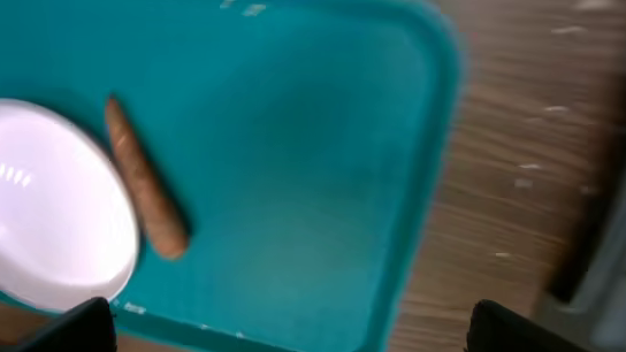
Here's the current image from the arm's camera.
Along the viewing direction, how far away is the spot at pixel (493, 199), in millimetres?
Estimated at 266 millimetres.

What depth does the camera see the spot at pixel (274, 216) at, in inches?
11.3 inches, roughly.

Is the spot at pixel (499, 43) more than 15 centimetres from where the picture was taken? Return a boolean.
True

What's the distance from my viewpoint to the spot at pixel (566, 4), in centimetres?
Looks like 22.5 centimetres.

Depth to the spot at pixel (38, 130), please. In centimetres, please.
27.5 centimetres or so.

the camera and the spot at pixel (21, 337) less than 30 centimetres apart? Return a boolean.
False

